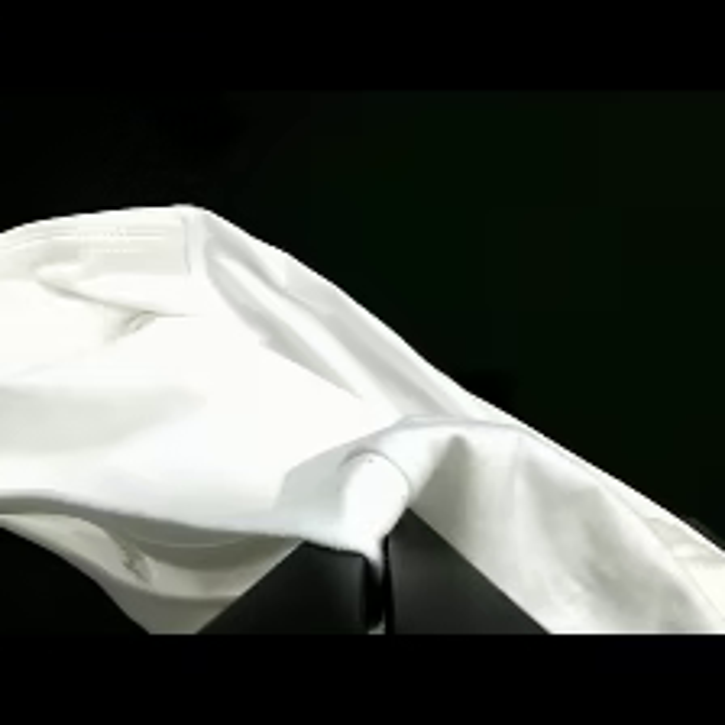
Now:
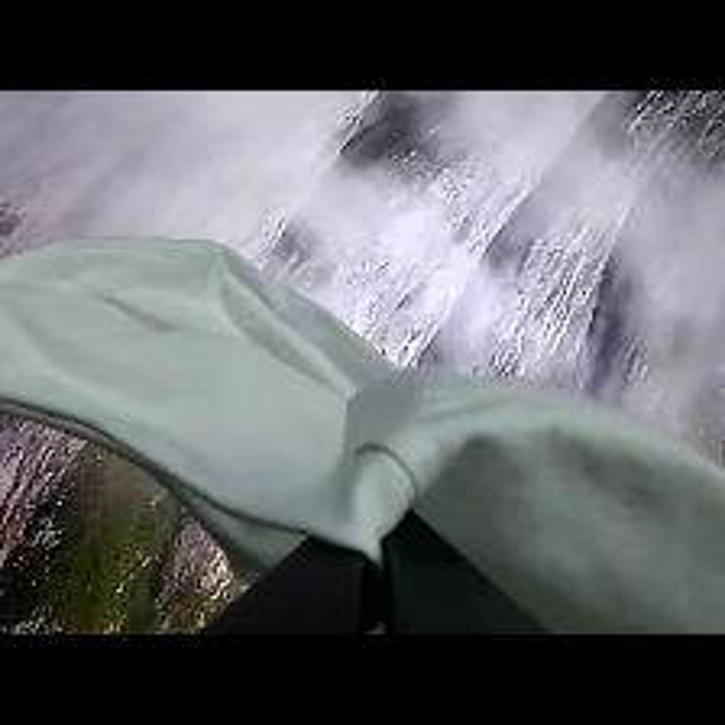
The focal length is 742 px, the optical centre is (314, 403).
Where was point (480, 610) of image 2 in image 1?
on the gripper
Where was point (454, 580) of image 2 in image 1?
on the gripper
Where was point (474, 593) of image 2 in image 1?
on the gripper
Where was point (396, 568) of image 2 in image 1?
on the gripper
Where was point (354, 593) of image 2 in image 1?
on the gripper
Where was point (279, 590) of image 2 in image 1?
on the gripper
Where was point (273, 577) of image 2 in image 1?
on the gripper
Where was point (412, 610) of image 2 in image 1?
on the gripper
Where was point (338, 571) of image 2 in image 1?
on the gripper
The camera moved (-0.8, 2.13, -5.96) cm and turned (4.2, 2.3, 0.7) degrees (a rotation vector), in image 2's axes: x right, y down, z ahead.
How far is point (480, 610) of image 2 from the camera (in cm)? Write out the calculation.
In image 1: it moves with the camera, so can't triangulate
Estimated depth ≈ 10.9 cm
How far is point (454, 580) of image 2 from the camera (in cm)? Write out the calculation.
In image 1: it moves with the camera, so can't triangulate
Estimated depth ≈ 11.9 cm
